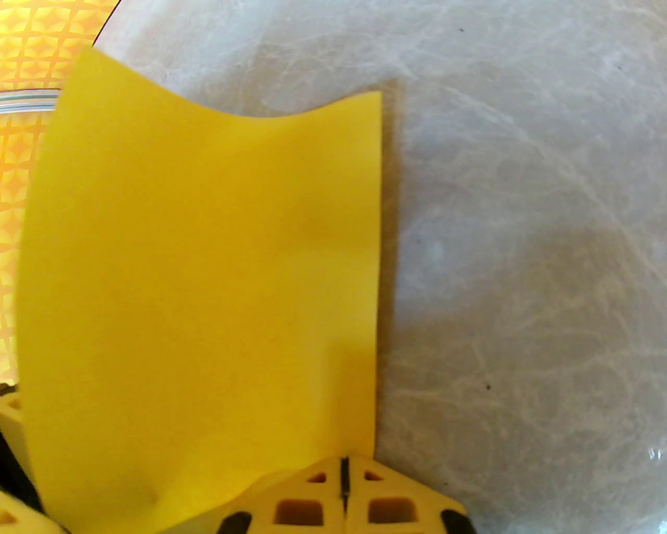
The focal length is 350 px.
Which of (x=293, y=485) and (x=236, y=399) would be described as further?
(x=236, y=399)

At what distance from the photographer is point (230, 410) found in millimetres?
101

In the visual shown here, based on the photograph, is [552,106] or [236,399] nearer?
[552,106]

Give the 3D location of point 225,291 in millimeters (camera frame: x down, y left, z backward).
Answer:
(1, 34, -100)

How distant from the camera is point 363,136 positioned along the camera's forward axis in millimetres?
74

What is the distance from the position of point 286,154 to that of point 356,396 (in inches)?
2.56

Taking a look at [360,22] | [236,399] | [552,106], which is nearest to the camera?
[552,106]

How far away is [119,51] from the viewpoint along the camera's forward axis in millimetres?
192

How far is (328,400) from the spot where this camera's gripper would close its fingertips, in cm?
2.0

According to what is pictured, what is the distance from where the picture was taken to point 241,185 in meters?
0.10

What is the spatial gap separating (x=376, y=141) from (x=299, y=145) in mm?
22

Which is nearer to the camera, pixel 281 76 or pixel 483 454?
pixel 483 454

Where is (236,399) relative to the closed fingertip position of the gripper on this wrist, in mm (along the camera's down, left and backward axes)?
(-14, 34, -11)

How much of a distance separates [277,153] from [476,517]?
0.11 metres

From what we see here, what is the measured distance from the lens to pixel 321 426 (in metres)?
0.09

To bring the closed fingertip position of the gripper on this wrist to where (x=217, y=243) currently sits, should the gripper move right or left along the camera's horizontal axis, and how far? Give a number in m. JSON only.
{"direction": "left", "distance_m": 0.039}

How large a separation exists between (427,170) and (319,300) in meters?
0.04

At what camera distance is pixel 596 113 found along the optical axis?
44 millimetres

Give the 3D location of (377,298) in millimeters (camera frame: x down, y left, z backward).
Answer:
(2, -9, -80)

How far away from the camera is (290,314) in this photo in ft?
0.30

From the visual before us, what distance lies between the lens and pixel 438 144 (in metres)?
0.07

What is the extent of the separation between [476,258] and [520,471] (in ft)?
0.16

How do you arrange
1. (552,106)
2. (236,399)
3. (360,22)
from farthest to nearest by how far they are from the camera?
(236,399)
(360,22)
(552,106)

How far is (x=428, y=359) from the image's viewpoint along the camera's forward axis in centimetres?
7.4

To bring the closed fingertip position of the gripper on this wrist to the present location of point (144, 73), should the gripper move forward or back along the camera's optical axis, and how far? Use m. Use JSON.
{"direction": "forward", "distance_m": 0.062}

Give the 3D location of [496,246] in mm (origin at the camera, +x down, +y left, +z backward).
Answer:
(-8, -30, -62)
